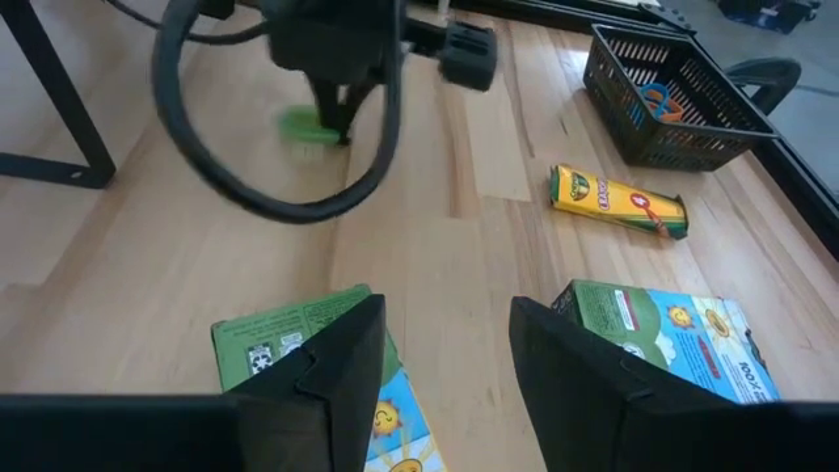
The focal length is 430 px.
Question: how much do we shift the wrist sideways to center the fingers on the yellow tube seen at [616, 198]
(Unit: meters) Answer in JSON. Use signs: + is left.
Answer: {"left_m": -0.135}

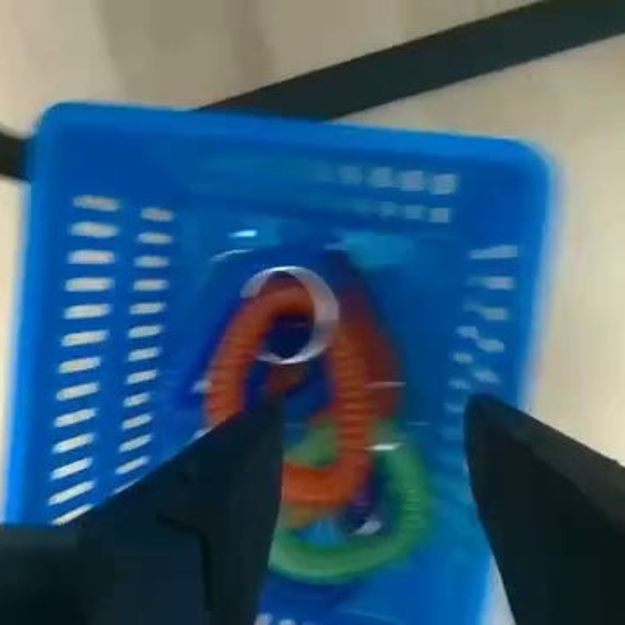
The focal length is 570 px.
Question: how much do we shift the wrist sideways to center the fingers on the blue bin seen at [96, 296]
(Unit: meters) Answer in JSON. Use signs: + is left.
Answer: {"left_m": 0.073}

